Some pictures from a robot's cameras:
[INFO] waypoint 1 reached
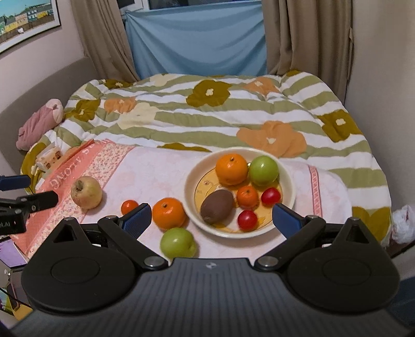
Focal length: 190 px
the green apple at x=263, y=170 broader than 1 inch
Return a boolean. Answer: True
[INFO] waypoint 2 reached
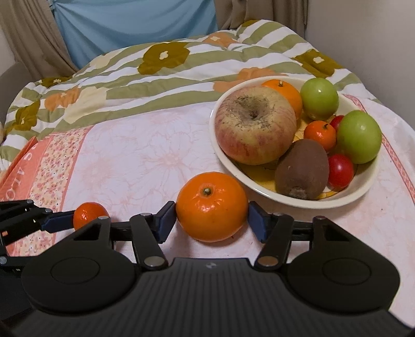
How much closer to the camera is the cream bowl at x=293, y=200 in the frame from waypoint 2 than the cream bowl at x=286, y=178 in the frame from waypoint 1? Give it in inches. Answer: 7.8
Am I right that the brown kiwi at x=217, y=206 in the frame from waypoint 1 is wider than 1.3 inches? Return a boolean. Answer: True
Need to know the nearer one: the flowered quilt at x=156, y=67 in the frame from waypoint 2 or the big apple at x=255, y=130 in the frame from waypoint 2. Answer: big apple
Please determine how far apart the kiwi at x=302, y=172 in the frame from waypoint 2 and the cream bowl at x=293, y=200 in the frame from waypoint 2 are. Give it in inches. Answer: 1.0
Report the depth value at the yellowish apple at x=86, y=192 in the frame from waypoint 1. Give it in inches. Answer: 12.9
